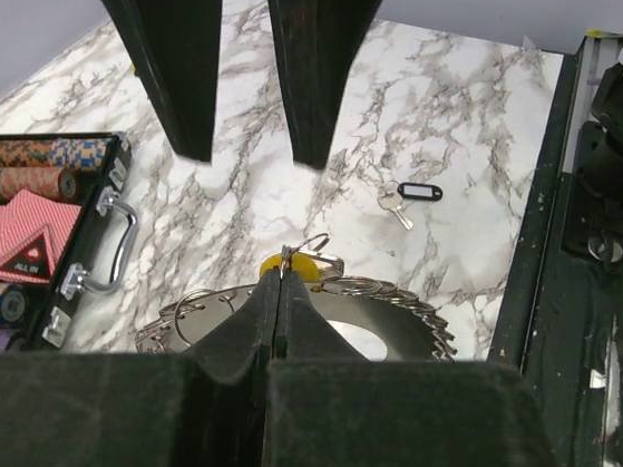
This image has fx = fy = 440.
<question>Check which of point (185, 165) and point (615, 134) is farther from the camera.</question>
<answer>point (185, 165)</answer>
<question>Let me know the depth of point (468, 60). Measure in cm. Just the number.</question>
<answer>61.7</answer>
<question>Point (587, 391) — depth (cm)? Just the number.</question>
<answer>35.1</answer>
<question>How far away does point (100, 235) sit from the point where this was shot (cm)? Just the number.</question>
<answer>44.7</answer>
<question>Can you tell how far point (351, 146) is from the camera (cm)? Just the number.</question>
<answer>52.4</answer>
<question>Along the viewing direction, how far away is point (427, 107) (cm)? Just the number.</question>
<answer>56.0</answer>
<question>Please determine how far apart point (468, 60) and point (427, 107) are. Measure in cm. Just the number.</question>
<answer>12.5</answer>
